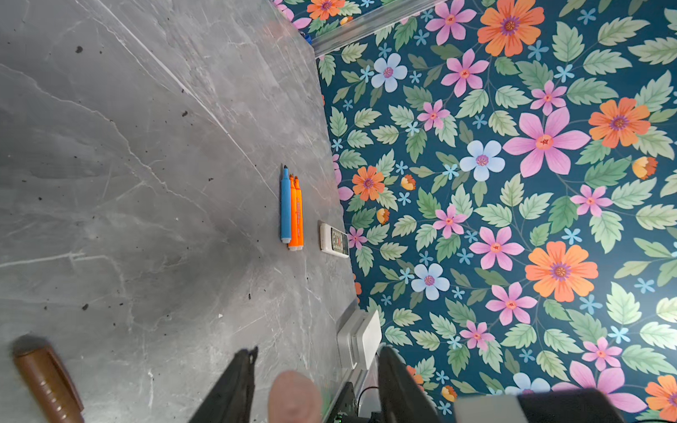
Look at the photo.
[request] Does the cap seen at 295,406 sit beyond the 64 cm mark from the camera? Return a boolean.
[reply] False
[request] how far between the spot at pixel 32,362 and the cap seen at 295,406
Answer in centimetres. Round it. Digits only.
[reply] 33
[request] I want to know how far the spot at pixel 85,302 is from the camera. Answer in centimetres. Round it. Digits only.
[reply] 18
[request] what depth is the spot at pixel 505,357 at
Answer in centimetres. Round it. Digits only.
[reply] 68
